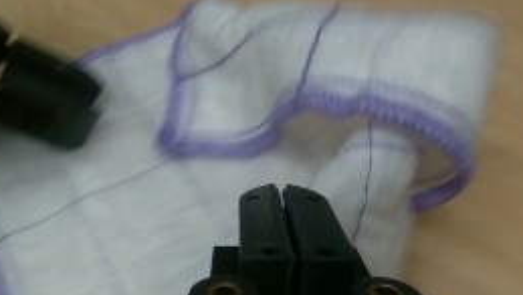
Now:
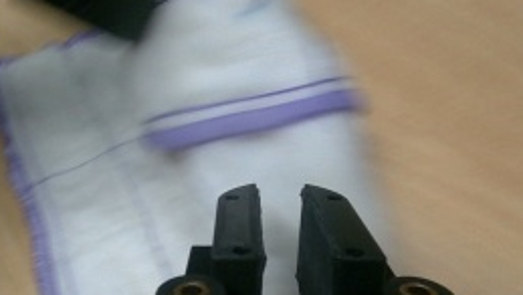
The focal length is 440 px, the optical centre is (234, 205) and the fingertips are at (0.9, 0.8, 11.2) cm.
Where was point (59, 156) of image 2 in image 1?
[20, 211]
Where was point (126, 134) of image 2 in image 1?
[90, 185]
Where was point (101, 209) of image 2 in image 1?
[67, 268]
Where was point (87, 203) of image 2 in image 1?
[53, 260]
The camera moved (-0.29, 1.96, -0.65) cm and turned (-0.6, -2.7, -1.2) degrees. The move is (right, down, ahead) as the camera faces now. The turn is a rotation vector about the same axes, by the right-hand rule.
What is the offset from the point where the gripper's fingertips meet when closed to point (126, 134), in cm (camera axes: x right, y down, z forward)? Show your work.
Same point in image 1: (90, 185)
Lens distortion: small
Corrected for the turn = (90, 185) rotated by (0.6, 2.7, 1.2) degrees = (113, 178)
Shift in y = 178 - 134 = 44 px
Pixels from centre = 178 - 205 = -27 px
Depth = (focal length × move down - pixels from centre × move ahead) / shift = (440 × 1.96 - (-27) × (-0.65)) / 44 = (862.4 - 17.55) / 44 = 844.85 / 44 = 19.2 cm
Right of the camera = (x - centre x) × depth / focal length = (126 - 234) × 19.2 / 440 = -4.7 cm
Down from the camera = (y - centre y) × depth / focal length = (134 - 205) × 19.2 / 440 = -3.1 cm
From the fingertips = (right, down, depth) - fingertips = (-4.7, -3.1, 19.2) - (0.9, 0.8, 11.2) = (-5.6, -3.9, 8.0) cm
Between the fingers? no
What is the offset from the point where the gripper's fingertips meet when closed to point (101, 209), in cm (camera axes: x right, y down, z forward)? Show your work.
Same point in image 1: (67, 268)
Lens distortion: small
Corrected for the turn = (67, 268) rotated by (0.6, 2.7, 1.2) degrees = (89, 259)
Shift in y = 259 - 209 = 50 px
Pixels from centre = 259 - 205 = 54 px
Depth = (focal length × move down - pixels from centre × move ahead) / shift = (440 × 1.96 - 54 × (-0.65)) / 50 = (862.4 - (-35.1)) / 50 = 897.5 / 50 = 17.9 cm
Right of the camera = (x - centre x) × depth / focal length = (101 - 234) × 17.9 / 440 = -5.4 cm
Down from the camera = (y - centre y) × depth / focal length = (209 - 205) × 17.9 / 440 = 0.2 cm
From the fingertips = (right, down, depth) - fingertips = (-5.4, 0.2, 17.9) - (0.9, 0.8, 11.2) = (-6.3, -0.6, 6.7) cm
Between the fingers? no
